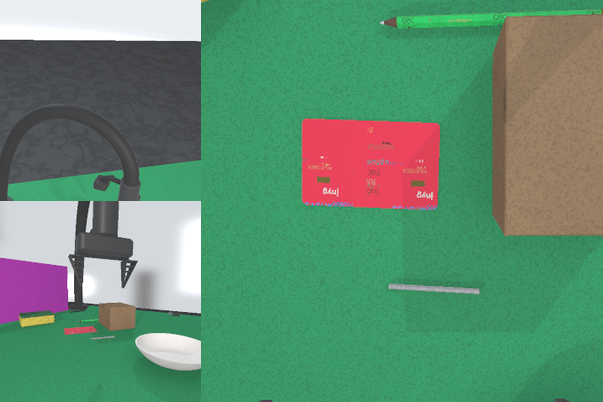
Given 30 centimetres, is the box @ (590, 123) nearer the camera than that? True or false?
True.
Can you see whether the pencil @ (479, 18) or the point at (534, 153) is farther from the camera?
The pencil @ (479, 18).
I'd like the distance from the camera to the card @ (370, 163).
~25 centimetres.
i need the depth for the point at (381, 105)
~24 centimetres.
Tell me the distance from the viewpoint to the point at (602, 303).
~24 centimetres.
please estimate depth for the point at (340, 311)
~26 centimetres.
